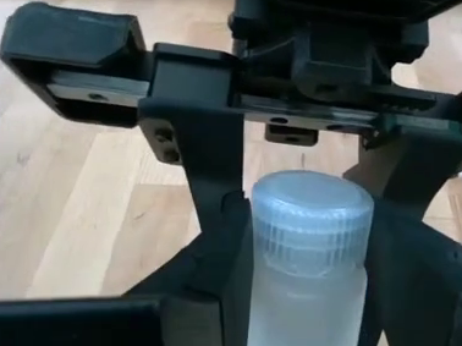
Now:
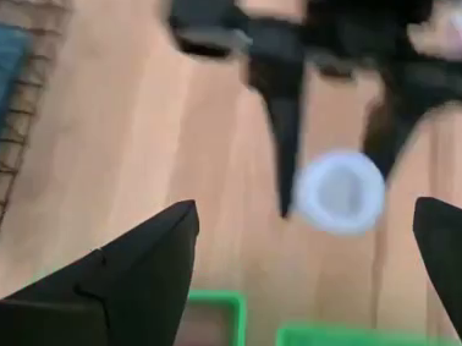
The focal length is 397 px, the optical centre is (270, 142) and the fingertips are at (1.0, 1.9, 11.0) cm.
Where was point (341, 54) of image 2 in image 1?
[296, 99]
